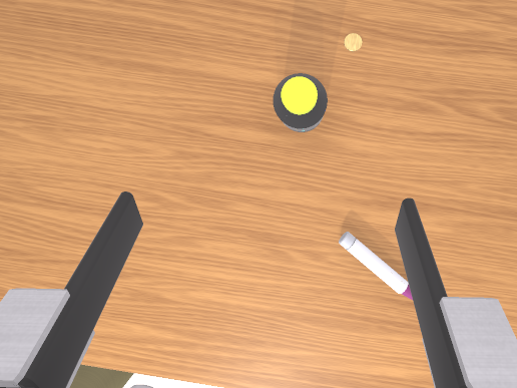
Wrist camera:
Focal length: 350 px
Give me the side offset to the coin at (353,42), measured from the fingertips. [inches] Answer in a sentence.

The arm's lateral step to align the jaws with the coin at (353,42) is 2.7in right.

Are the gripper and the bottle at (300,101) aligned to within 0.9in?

No

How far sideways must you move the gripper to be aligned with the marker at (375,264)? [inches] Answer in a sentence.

Centering the tool tip on the marker at (375,264) calls for a sideways translation of 3.5in right.

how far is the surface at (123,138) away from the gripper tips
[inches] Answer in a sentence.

The distance from the fingertips to the surface at (123,138) is 13.3in.

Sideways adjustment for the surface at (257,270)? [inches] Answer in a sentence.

The arm's lateral step to align the jaws with the surface at (257,270) is 1.5in left.

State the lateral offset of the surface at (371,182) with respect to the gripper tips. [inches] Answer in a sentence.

Laterally, the surface at (371,182) lies away from the gripper tips by 3.5in right.

